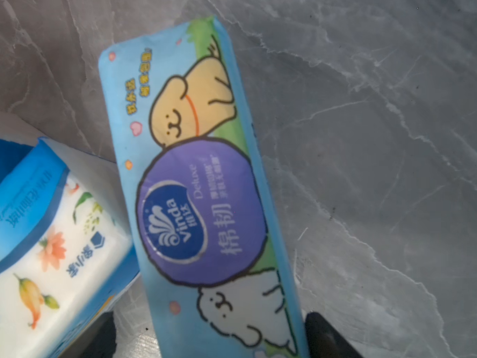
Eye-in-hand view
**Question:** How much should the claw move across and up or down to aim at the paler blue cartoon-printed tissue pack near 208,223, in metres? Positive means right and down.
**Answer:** (-0.001, -0.041)

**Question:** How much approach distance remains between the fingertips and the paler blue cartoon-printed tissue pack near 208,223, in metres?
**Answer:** 0.008

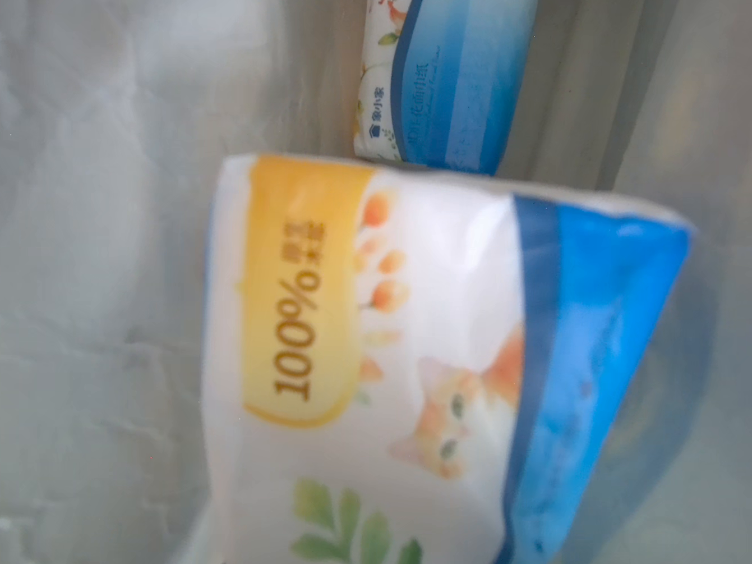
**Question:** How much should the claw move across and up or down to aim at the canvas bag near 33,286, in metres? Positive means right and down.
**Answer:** (-0.062, -0.064)

